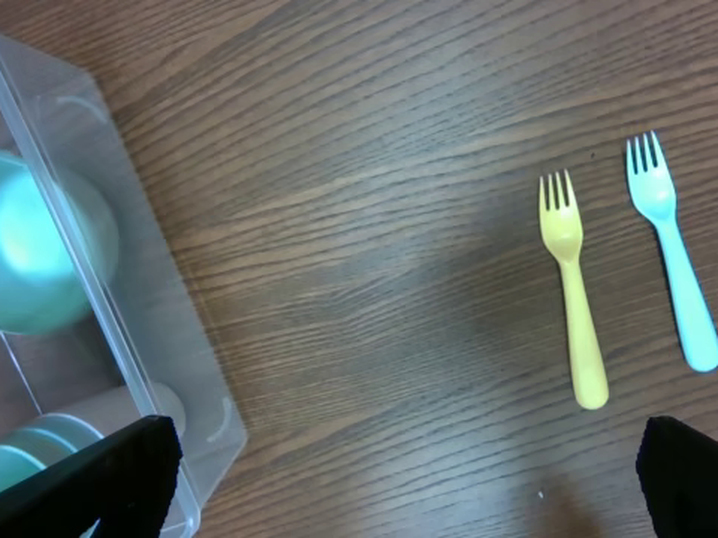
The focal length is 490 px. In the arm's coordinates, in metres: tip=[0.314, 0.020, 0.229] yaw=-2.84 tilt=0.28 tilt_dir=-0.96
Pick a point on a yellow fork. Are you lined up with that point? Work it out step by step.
Yellow fork: at (560, 217)
Where the gripper would land: (434, 263)
Offset right in the image ~ 0.079 m
Offset up in the image ~ 0.032 m
Image right, in the arm's axes = (cos(yaw), sin(yaw)) = (cos(-2.84), sin(-2.84)) = (-0.955, -0.297)
Image up, in the arm's axes = (-sin(yaw), cos(yaw)) = (0.297, -0.955)
Move = offset right * image right + offset up * image up = 0.079 * (-0.955, -0.297) + 0.032 * (0.297, -0.955) = (-0.066, -0.054) m
Goal = tip + move = (0.314, 0.020) + (-0.066, -0.054) = (0.248, -0.034) m
Length of the move = sqrt((-0.066)**2 + (-0.054)**2) = 0.085 m
Lined up (within 0.02 m)? 0.085 >= 0.02, so no
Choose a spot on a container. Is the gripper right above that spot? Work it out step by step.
Container: at (14, 103)
Where the gripper would land: (434, 263)
Offset right in the image ~ -0.211 m
Offset up in the image ~ 0.092 m
Image right, in the arm's axes = (cos(yaw), sin(yaw)) = (cos(-2.84), sin(-2.84)) = (-0.955, -0.297)
Image up, in the arm's axes = (-sin(yaw), cos(yaw)) = (0.297, -0.955)
Move = offset right * image right + offset up * image up = -0.211 * (-0.955, -0.297) + 0.092 * (0.297, -0.955) = (0.229, -0.025) m
Goal = tip + move = (0.314, 0.020) + (0.229, -0.025) = (0.543, -0.005) m
Length of the move = sqrt(0.229**2 + (-0.025)**2) = 0.230 m
Lined up (within 0.02 m)? 0.230 >= 0.02, so no
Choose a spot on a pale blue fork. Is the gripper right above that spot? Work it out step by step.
Pale blue fork: at (649, 177)
Where the gripper would land: (434, 263)
Offset right in the image ~ 0.132 m
Offset up in the image ~ 0.057 m
Image right, in the arm's axes = (cos(yaw), sin(yaw)) = (cos(-2.84), sin(-2.84)) = (-0.955, -0.297)
Image up, in the arm's axes = (-sin(yaw), cos(yaw)) = (0.297, -0.955)
Move = offset right * image right + offset up * image up = 0.132 * (-0.955, -0.297) + 0.057 * (0.297, -0.955) = (-0.109, -0.094) m
Goal = tip + move = (0.314, 0.020) + (-0.109, -0.094) = (0.205, -0.074) m
Length of the move = sqrt((-0.109)**2 + (-0.094)**2) = 0.144 m
Lined up (within 0.02 m)? 0.144 >= 0.02, so no
